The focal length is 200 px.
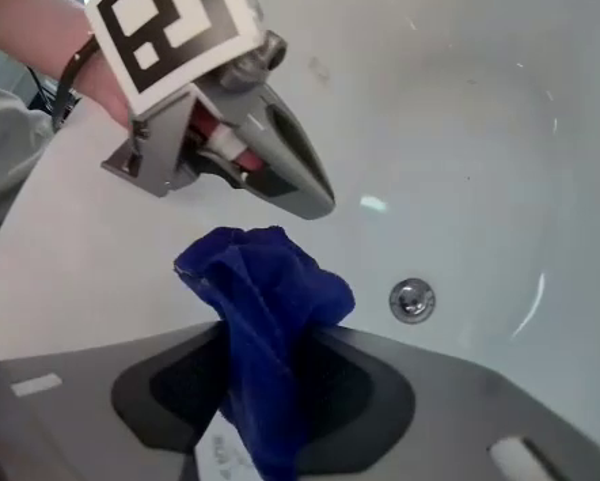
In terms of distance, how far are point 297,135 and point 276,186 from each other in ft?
0.179

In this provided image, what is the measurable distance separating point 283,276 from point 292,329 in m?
0.025

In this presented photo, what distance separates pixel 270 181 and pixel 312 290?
0.075 meters

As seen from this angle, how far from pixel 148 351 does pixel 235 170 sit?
11.1 cm

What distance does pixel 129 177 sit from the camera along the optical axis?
0.122m

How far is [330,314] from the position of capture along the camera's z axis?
10.0cm

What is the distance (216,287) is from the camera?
0.083m

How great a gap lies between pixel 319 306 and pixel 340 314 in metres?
0.015

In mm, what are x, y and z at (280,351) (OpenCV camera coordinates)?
(-8, 48, 84)

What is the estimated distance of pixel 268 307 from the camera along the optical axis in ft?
0.289

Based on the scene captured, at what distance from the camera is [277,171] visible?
12.3 cm

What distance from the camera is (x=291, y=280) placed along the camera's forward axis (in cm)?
9.5

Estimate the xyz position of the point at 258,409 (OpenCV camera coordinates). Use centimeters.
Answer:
(-1.6, 7.7, 7.8)

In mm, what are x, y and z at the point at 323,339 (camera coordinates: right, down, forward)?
(10, 40, 79)

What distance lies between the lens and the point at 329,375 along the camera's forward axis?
75 millimetres

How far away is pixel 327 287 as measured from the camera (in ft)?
0.334

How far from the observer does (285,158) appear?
0.382ft

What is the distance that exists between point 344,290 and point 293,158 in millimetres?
83
